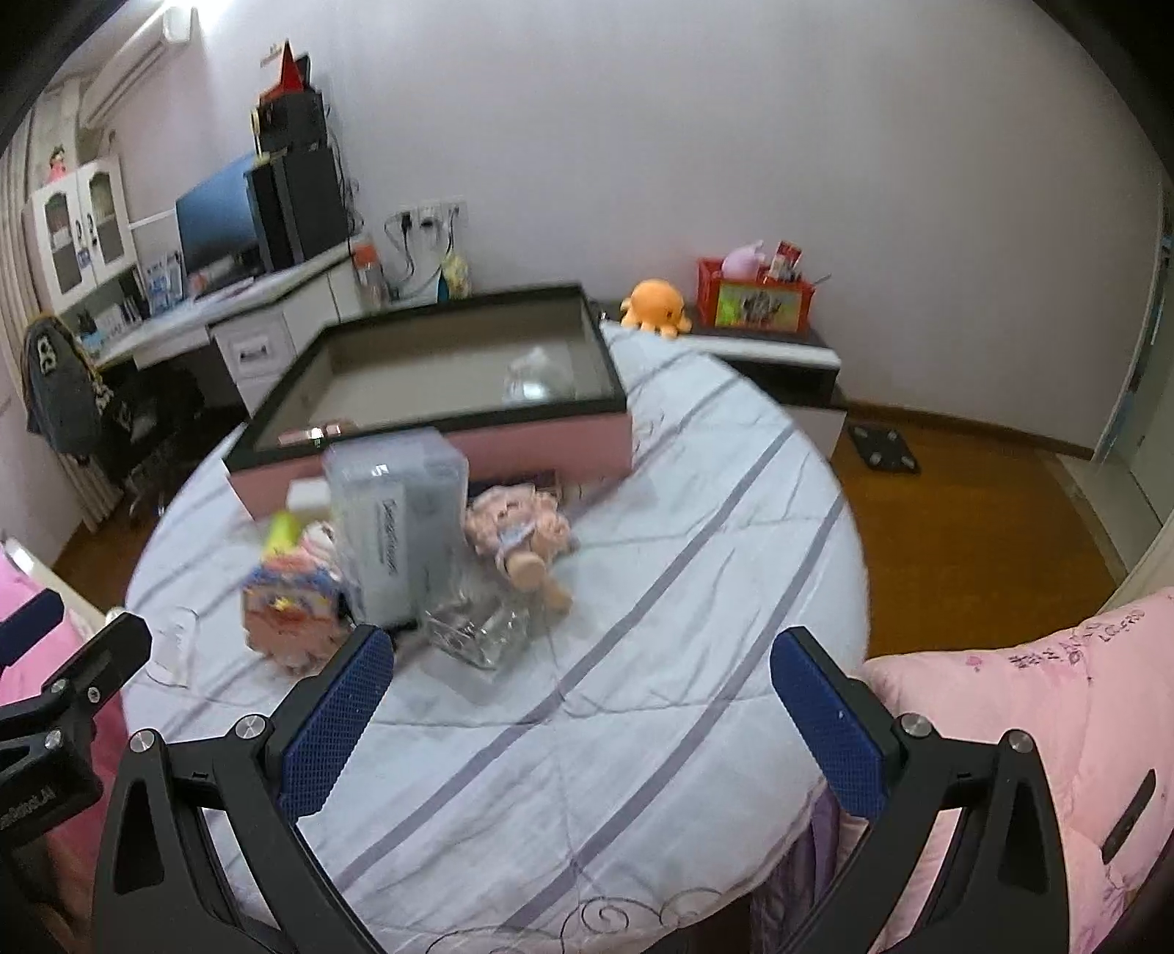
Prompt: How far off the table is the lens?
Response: 18.9 centimeters

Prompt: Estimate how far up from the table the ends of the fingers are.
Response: 7.2 centimeters

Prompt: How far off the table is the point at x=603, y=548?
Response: 0.0 centimeters

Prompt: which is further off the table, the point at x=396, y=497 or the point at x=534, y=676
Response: the point at x=396, y=497

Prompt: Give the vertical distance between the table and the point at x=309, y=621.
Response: 2.3 centimeters

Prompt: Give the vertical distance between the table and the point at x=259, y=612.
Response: 3.7 centimeters

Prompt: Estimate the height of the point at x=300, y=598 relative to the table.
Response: 3.4 centimeters

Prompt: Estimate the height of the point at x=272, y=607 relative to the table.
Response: 3.6 centimeters

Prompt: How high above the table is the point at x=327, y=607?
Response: 2.5 centimeters

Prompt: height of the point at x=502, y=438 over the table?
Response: 3.6 centimeters

